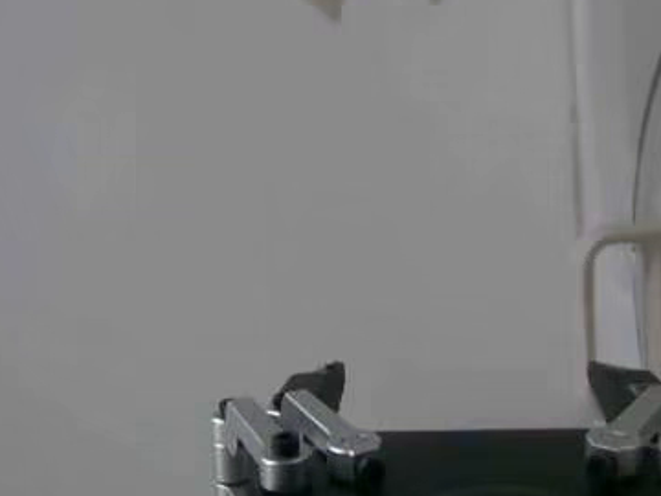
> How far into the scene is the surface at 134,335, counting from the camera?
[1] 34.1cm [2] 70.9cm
[2] 70.9cm
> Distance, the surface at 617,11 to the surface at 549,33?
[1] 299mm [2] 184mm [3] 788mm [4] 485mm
[2] 184mm
